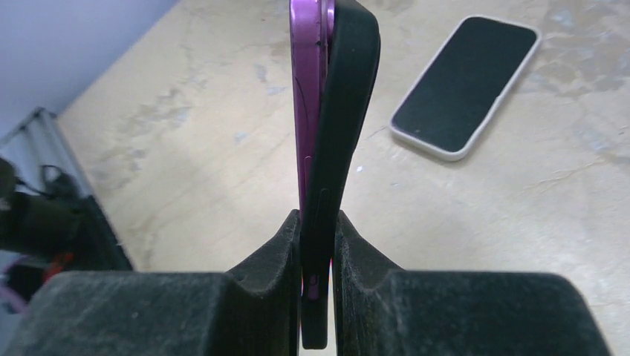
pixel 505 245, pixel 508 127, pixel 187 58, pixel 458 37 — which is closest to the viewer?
pixel 505 245

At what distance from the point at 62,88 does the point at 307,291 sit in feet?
2.117

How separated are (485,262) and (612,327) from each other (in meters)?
0.077

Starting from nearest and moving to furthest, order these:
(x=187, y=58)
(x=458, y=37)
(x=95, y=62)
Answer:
(x=458, y=37) → (x=187, y=58) → (x=95, y=62)

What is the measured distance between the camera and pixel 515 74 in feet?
0.902

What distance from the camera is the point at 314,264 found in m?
0.107

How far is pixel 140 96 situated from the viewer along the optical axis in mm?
472

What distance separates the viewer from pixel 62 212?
366mm

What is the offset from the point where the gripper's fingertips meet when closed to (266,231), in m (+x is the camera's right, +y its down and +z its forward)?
(-0.050, 0.031, 0.157)

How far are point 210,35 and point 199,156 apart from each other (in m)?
0.213

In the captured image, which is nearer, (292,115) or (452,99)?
(452,99)

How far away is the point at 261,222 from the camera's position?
0.313 metres

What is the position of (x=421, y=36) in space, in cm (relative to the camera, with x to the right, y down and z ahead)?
(10.7, -15.6, 34.0)

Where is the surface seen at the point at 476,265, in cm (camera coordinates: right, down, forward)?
(11.4, 6.0, 23.6)

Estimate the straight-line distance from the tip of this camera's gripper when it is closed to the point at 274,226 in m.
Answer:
0.164

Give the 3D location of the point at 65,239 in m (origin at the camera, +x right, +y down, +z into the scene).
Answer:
(-0.291, 0.064, 0.364)

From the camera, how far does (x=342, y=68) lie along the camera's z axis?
0.078m

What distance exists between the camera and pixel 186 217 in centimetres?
34.7

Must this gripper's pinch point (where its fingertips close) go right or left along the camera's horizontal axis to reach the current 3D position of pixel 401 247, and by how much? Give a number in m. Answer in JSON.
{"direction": "right", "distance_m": 0.066}

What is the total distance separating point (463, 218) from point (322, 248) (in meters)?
0.184

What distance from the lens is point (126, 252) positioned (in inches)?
14.00

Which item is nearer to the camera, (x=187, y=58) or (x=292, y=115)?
(x=292, y=115)

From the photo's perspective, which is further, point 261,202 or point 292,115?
point 292,115

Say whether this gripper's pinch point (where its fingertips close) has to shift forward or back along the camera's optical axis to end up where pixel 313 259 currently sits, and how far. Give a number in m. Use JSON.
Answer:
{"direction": "back", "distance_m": 0.043}

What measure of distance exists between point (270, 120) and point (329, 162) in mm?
286

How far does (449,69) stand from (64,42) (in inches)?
22.95

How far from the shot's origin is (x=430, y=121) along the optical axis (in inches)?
11.12
